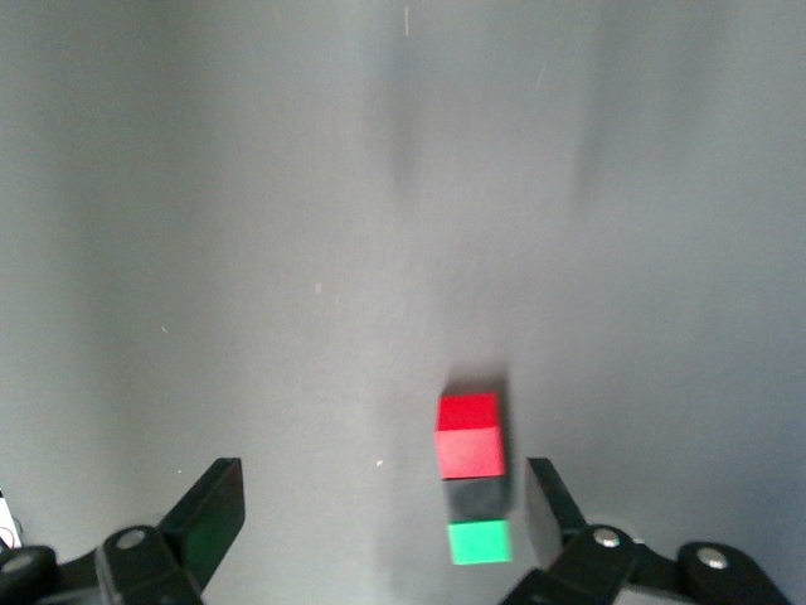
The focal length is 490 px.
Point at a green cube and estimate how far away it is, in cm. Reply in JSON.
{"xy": [480, 542], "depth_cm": 31.9}
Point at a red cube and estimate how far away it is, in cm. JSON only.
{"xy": [469, 425], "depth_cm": 28.5}
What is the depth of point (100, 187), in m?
0.275
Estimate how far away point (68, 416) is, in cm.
33.2
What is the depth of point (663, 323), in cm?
27.5
